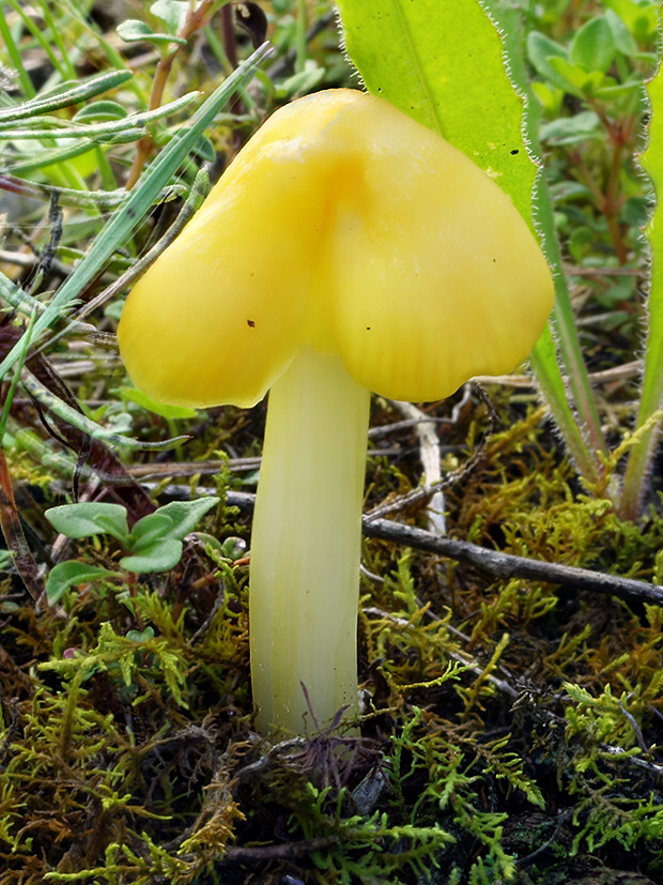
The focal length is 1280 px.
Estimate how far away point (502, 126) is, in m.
0.14
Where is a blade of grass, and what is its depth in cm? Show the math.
Pixel: (87, 422)
Opposite edges: (20, 383), (172, 447)
Apparent size = √((172 - 20)² + (447 - 383)²) = 165 px
Real size ≈ 1.7 cm
Distance = focal length · real size / apparent size = 1280 · 1.7 / 165 = 13.2 cm
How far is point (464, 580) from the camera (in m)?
0.16
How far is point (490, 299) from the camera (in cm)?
12.0
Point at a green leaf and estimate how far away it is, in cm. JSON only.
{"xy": [89, 519], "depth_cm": 13.3}
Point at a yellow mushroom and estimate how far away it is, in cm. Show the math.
Pixel: (326, 335)
Opposite edges: (262, 726), (374, 100)
Apparent size = √((374 - 262)² + (726 - 100)²) = 636 px
Real size ≈ 6.0 cm
Distance = focal length · real size / apparent size = 1280 · 6.0 / 636 = 12.1 cm
